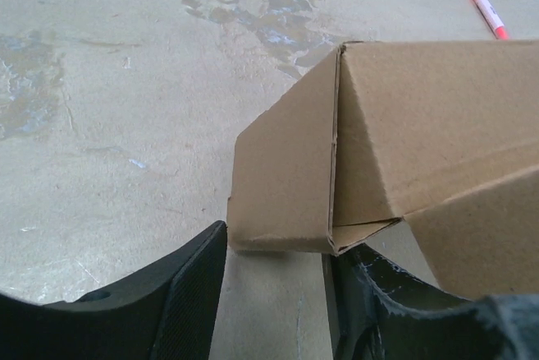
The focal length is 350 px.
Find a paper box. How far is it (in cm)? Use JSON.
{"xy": [454, 137], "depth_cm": 10.4}
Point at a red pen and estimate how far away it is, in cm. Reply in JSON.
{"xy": [481, 2], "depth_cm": 35.5}
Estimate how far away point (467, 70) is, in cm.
11.4
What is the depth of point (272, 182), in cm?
12.2
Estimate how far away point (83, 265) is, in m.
0.148
